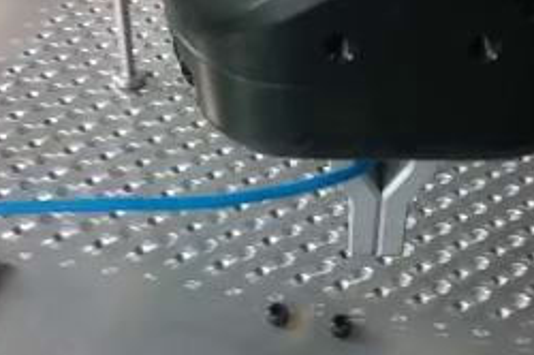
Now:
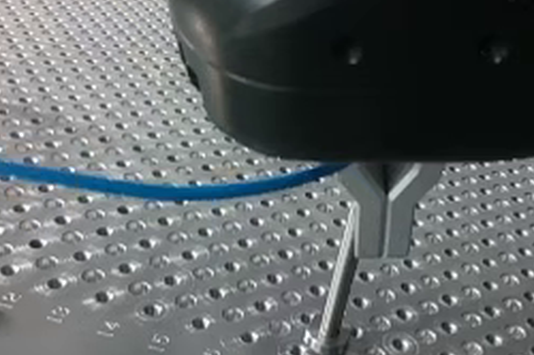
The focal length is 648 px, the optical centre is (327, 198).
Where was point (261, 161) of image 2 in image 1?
hidden
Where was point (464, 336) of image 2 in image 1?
out of view
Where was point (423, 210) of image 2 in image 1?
out of view
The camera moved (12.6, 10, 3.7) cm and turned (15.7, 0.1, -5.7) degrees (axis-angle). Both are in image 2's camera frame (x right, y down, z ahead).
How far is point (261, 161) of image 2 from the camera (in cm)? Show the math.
Match in image 1: hidden, so can't triangulate
Depth by eye ≈ 38.1 cm
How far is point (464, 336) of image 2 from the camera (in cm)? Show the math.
Match in image 1: out of view, so can't triangulate
Depth by eye ≈ 28.2 cm
